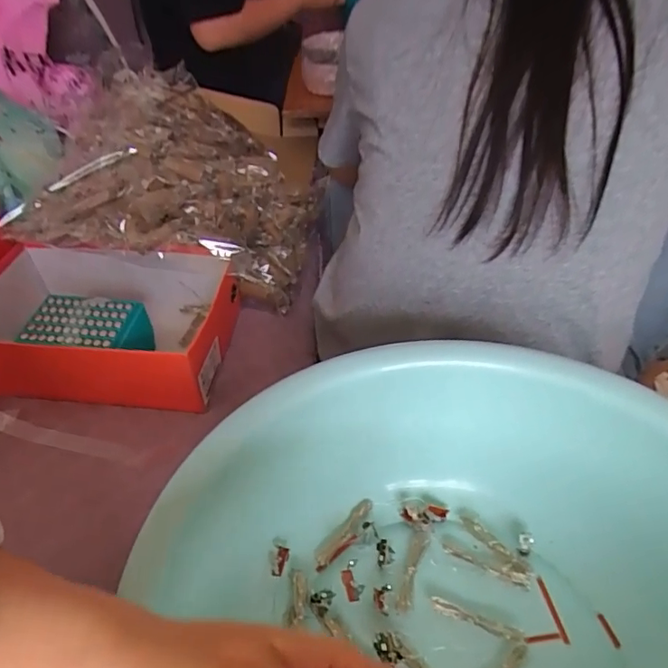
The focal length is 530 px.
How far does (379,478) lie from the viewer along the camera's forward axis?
1.341 feet

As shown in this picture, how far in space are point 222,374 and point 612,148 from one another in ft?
1.589

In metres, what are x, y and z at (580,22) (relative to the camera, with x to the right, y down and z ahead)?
(0.184, -0.233, 0.426)

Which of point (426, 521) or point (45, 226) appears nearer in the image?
point (426, 521)

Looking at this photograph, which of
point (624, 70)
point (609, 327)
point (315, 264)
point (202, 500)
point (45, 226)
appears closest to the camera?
point (202, 500)

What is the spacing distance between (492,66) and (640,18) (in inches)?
4.06

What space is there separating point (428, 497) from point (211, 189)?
499 mm

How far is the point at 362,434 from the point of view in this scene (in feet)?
1.253

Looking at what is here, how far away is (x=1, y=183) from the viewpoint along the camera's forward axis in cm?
71.3

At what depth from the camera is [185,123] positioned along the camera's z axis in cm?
84.9

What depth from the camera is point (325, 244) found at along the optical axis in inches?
34.12

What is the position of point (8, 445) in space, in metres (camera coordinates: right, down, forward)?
(-0.367, 0.125, 0.560)

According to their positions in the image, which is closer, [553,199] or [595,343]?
[553,199]

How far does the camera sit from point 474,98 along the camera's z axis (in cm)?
45.7

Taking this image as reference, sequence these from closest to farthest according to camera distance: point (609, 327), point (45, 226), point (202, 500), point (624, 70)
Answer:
point (202, 500) → point (624, 70) → point (609, 327) → point (45, 226)

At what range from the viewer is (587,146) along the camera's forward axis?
1.451ft

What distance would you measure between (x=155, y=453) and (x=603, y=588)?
0.424m

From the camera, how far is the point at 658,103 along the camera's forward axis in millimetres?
438

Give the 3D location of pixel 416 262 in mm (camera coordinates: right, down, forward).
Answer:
(79, -69, 528)

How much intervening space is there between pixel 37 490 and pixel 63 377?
13.2 centimetres

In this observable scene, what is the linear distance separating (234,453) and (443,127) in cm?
33.5

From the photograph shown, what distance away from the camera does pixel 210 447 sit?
0.323 metres

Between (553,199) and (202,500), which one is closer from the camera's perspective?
(202,500)
